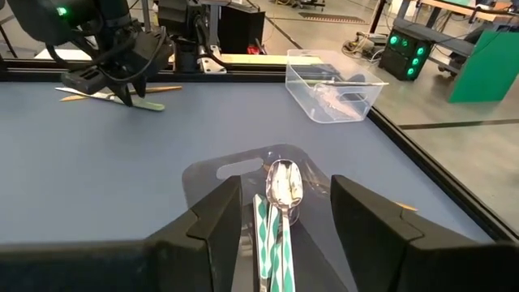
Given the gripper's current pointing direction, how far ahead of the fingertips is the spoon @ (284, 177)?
16.3 cm
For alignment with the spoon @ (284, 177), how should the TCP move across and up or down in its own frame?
1.7 cm to the right and 7.9 cm down
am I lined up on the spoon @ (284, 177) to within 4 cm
no
